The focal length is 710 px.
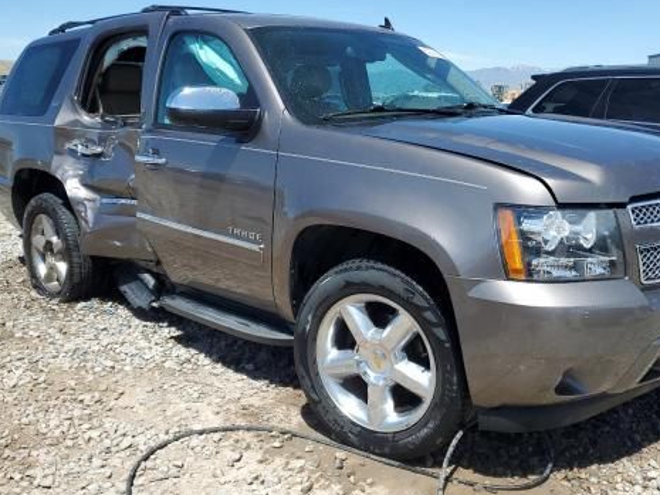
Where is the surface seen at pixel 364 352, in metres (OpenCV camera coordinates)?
(0.15, 0.45, 3.05)

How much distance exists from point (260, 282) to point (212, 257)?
37cm

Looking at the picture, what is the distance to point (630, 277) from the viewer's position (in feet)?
8.42

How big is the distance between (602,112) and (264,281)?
4471mm

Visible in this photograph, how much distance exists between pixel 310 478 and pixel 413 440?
463mm

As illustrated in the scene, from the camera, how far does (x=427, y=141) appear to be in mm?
2908

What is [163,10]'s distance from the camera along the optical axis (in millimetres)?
4260

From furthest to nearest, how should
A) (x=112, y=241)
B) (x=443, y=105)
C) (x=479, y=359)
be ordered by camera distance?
(x=112, y=241) > (x=443, y=105) > (x=479, y=359)

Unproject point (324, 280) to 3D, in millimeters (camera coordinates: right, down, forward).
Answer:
(-24, 143, 3133)

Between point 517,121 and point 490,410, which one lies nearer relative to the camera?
point 490,410

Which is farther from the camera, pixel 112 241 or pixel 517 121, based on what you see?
pixel 112 241

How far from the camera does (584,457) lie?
3100 mm

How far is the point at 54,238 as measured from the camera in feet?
17.2

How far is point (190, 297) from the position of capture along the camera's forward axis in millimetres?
4106

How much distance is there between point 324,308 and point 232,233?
701 mm

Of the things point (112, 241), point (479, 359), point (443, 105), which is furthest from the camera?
point (112, 241)

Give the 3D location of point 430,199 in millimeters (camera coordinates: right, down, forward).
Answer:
(386, -185, 2714)

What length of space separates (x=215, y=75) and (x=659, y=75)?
4437 millimetres

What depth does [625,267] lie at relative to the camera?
101 inches

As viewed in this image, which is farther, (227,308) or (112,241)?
(112,241)

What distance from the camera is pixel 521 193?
2.52 metres

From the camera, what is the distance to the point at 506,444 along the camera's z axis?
322 cm

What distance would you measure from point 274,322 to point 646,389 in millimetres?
1765
